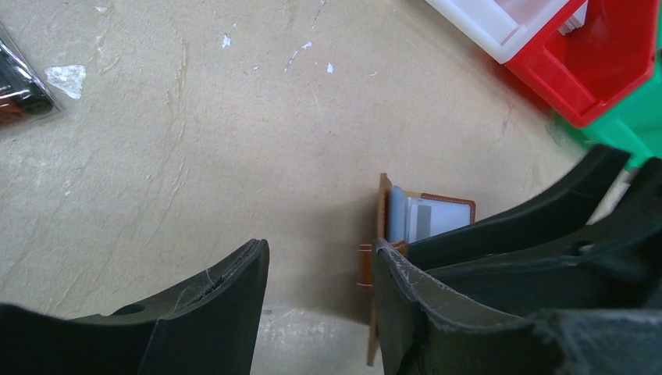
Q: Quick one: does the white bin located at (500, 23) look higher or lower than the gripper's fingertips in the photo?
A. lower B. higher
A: B. higher
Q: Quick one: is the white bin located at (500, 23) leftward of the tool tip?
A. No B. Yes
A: A. No
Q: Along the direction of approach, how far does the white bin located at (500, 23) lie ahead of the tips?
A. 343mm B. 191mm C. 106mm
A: B. 191mm
